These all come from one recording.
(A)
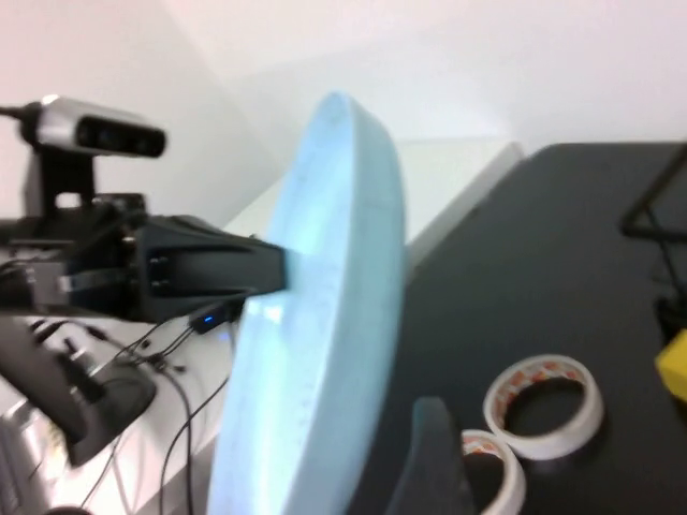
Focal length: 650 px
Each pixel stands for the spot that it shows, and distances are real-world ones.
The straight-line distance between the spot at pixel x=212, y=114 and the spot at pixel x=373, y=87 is 48.8 centimetres.
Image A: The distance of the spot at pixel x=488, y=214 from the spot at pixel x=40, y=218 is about 56.4 centimetres.
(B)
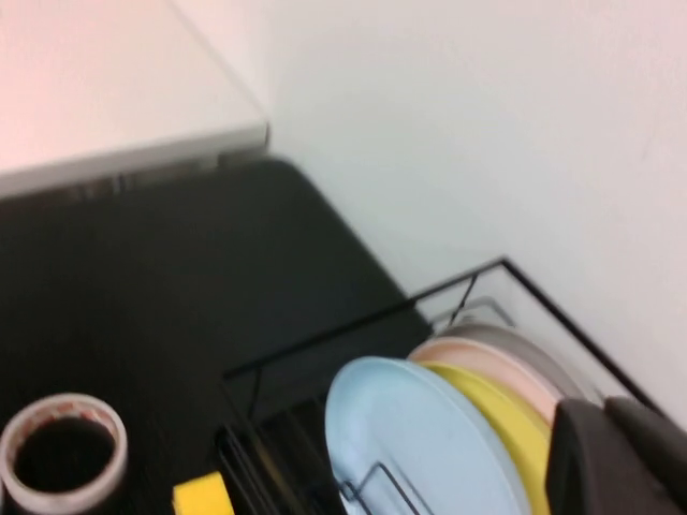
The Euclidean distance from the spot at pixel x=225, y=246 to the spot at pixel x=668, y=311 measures 42.5 centimetres.
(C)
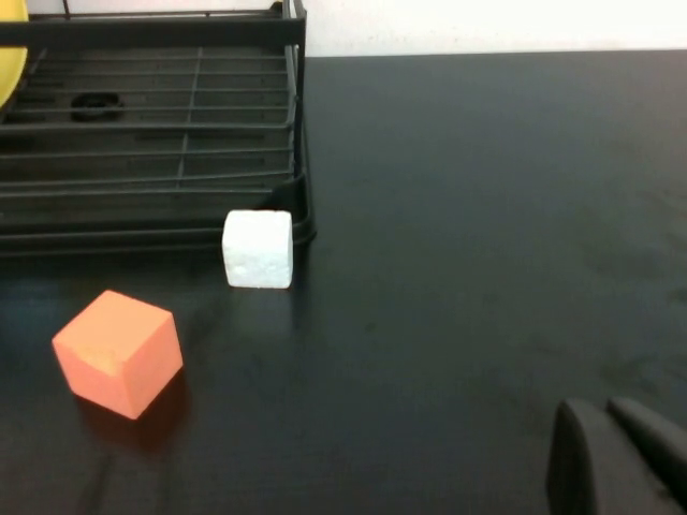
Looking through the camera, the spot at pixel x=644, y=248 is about 42.2 centimetres away.
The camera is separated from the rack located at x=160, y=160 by 43.4 centimetres.
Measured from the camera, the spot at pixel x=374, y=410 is 31.1 centimetres away.
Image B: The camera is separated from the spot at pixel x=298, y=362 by 61.0 centimetres.
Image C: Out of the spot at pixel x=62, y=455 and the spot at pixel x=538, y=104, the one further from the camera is the spot at pixel x=538, y=104.
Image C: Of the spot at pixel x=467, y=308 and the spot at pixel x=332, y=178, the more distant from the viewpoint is the spot at pixel x=332, y=178.
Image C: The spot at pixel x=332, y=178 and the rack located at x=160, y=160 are 11.7 centimetres apart.
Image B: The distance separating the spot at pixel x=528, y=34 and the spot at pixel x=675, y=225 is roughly 17.3 centimetres.
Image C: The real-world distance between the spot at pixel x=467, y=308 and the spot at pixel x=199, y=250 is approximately 16.2 centimetres.
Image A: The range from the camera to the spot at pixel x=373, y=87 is 108.0 centimetres.
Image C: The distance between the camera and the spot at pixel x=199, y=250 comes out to 39.2 centimetres.
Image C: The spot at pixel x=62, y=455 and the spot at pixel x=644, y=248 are 35.6 centimetres apart.
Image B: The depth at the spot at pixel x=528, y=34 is 48.5 centimetres.
